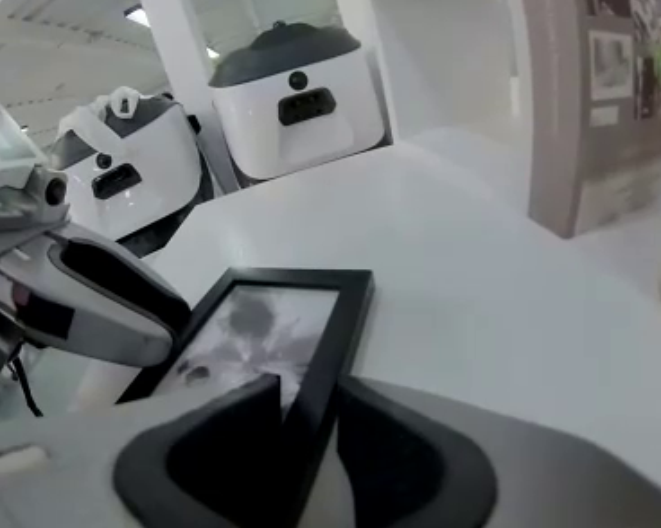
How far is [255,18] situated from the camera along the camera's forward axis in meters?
3.127

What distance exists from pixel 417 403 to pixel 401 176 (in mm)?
270

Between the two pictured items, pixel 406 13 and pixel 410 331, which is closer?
pixel 410 331

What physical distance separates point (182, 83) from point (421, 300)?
1.607 meters

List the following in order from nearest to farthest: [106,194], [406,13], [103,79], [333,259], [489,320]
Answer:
[489,320]
[333,259]
[406,13]
[106,194]
[103,79]

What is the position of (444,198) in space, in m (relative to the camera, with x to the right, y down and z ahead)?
(0.107, -0.060, 0.239)

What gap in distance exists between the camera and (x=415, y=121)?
0.389 metres

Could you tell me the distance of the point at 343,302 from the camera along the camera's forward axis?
149 millimetres

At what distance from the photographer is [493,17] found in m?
0.301

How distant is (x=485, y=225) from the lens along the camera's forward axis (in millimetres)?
193

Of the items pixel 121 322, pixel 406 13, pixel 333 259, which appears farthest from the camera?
pixel 406 13

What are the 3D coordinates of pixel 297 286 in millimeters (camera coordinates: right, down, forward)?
(-21, 15, 172)

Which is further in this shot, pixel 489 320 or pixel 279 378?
pixel 489 320

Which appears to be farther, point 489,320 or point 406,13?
point 406,13

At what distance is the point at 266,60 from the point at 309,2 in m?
4.325

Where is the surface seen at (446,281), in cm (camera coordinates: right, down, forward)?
(7.1, 1.1, 16.1)

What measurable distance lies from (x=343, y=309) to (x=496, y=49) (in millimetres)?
499

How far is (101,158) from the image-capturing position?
63.9 centimetres

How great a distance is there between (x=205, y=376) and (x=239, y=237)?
17.8 centimetres

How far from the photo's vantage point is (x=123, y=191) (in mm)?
716

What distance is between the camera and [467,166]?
0.280 m

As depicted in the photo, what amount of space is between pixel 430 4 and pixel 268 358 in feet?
1.583

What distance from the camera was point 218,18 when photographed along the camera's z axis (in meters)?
2.718
